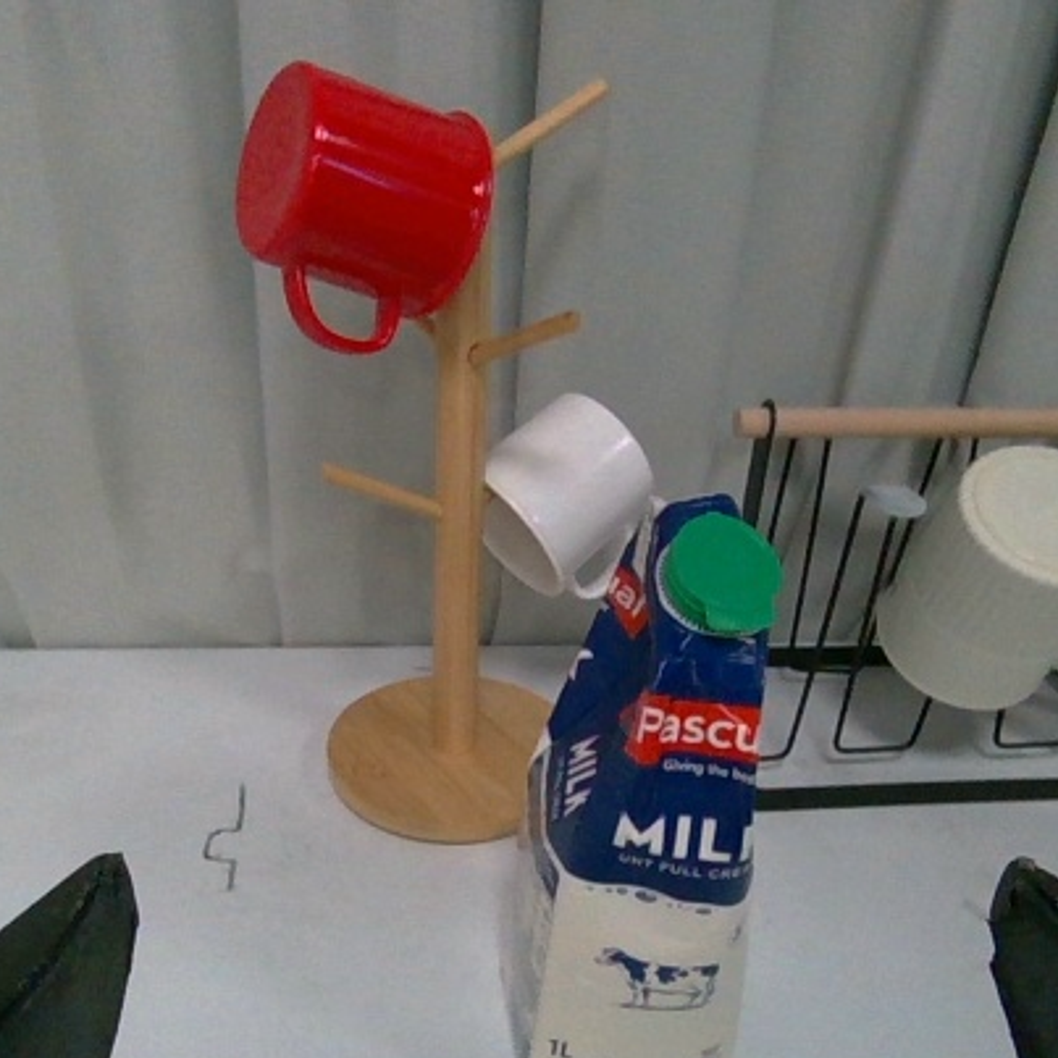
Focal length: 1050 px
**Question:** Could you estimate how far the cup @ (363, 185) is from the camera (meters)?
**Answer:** 0.341

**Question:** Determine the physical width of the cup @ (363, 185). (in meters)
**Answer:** 0.085

